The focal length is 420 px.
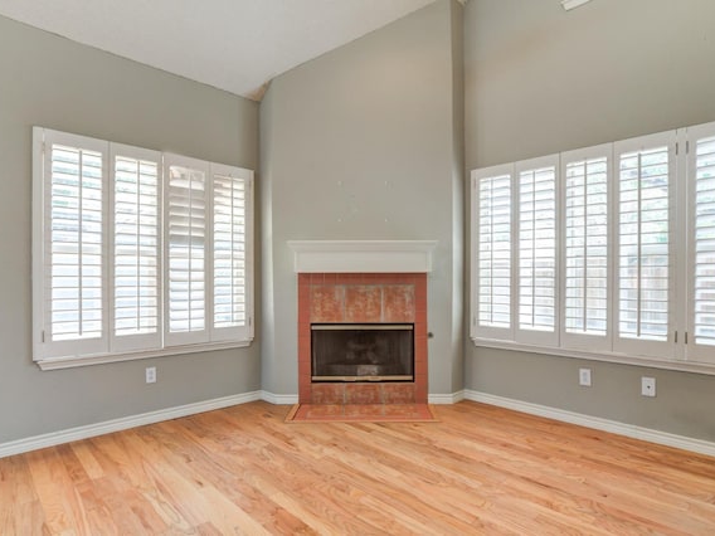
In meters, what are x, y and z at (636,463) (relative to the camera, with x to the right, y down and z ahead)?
(1.68, 1.18, 2.47)

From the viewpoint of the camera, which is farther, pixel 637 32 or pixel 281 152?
pixel 281 152

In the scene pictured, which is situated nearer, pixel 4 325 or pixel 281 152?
pixel 4 325

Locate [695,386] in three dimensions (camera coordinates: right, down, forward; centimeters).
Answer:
(217, 76, 262)

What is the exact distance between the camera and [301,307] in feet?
12.0

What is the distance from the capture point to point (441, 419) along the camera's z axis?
10.6ft

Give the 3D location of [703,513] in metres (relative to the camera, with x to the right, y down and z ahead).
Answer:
(1.65, 1.18, 1.96)

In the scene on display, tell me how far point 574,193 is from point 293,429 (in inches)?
107

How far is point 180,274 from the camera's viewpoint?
336 centimetres

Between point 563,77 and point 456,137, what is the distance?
921 millimetres

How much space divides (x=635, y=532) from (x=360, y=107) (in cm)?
342

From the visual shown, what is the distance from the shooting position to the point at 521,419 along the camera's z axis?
3.25 meters

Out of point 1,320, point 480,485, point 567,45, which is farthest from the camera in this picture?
point 567,45

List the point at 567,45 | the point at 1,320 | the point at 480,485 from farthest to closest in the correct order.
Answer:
the point at 567,45, the point at 1,320, the point at 480,485

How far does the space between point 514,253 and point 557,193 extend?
1.87 feet

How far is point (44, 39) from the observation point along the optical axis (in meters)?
2.80

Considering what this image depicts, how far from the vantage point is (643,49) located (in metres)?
2.81

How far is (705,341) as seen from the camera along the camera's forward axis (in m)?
2.52

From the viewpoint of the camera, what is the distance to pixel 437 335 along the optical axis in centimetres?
364

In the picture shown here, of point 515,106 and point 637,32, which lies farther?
point 515,106

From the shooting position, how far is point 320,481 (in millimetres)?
2297

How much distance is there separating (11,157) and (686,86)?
4.34 metres

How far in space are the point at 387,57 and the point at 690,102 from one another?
7.54 ft
